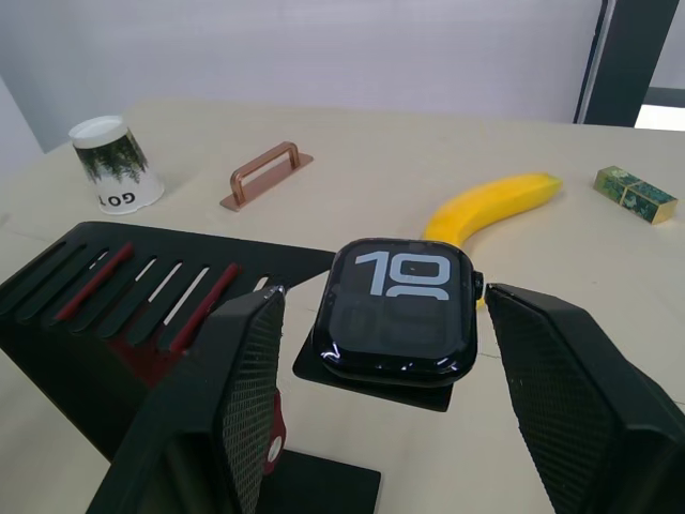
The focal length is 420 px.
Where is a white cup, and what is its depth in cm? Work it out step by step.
Location: (120, 174)
Edges: (98, 118), (137, 209)
Apparent size = √((137 − 98)² + (209 − 118)²) = 99 px
Real size ≈ 10.8 cm
Distance = focal length × real size ÷ apparent size = 420 × 10.8 ÷ 99 = 45.8 cm
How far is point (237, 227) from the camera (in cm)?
44.6
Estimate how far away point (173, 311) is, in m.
0.131
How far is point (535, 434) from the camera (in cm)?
8.2
